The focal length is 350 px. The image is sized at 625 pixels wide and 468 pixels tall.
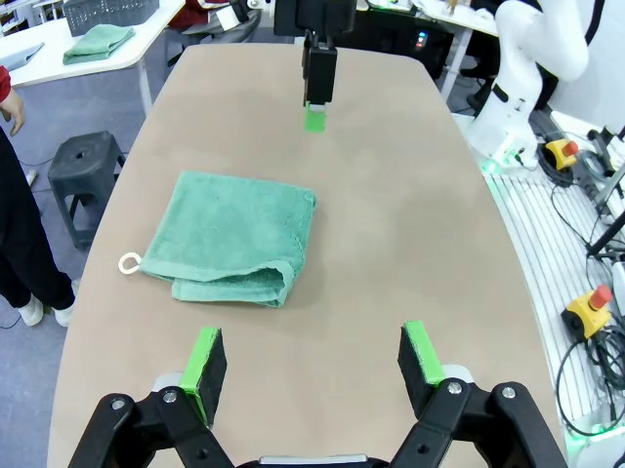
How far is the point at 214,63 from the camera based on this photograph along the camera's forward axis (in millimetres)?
709

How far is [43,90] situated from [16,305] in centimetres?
222.1

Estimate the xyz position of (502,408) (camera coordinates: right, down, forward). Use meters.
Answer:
(0.055, 0.049, 0.084)

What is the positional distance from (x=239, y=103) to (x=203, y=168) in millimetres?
181

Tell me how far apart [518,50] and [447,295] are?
0.605 metres

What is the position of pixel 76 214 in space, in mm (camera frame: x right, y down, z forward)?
(-1161, -126, 1481)

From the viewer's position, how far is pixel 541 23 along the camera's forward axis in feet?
1.649

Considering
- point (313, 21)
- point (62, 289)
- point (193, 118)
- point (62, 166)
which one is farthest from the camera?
point (62, 166)

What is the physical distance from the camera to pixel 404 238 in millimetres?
469

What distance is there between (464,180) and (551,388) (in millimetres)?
357

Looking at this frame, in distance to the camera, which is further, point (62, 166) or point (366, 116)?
point (62, 166)

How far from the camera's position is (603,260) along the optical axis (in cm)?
67.4

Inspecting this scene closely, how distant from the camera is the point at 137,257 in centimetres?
40.9

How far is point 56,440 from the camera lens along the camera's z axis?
0.264 metres

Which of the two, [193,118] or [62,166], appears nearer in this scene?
[193,118]

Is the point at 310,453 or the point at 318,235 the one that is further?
the point at 318,235

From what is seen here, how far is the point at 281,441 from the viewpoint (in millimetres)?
307

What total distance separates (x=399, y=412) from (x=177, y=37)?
250.2 centimetres

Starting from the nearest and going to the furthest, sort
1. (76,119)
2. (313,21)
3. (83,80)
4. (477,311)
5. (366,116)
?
(313,21), (477,311), (366,116), (76,119), (83,80)

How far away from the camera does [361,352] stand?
371 millimetres

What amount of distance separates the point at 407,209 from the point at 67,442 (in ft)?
1.743

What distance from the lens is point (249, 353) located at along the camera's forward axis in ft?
1.175

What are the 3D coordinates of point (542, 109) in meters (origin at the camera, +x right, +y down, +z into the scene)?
(2.227, -1.262, 2.740)
